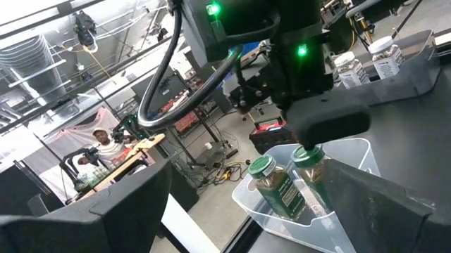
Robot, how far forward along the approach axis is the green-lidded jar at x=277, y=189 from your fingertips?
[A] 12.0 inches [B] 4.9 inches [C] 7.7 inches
C
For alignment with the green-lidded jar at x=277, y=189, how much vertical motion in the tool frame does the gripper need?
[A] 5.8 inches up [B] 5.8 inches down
B
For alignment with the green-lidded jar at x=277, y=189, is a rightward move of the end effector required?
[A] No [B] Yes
B
